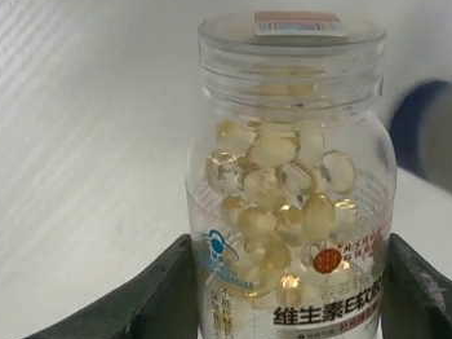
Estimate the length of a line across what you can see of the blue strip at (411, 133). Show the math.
Real size ≈ 4.1 cm
Opposite edges: (403, 168), (425, 83)
Size in pixels = √((425 − 403)² + (168 − 83)²) = 88 px
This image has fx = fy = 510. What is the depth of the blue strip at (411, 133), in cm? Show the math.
Depth = focal length × real size / size in pixels = 510 × 4.1 / 88 = 23.8 cm
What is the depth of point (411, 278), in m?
0.104
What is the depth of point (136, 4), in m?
0.190
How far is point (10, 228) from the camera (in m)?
0.199
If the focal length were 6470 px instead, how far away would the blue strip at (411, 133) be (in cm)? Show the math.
Depth = focal length × real size / size in pixels = 6470 × 4.1 / 88 = 301.4 cm
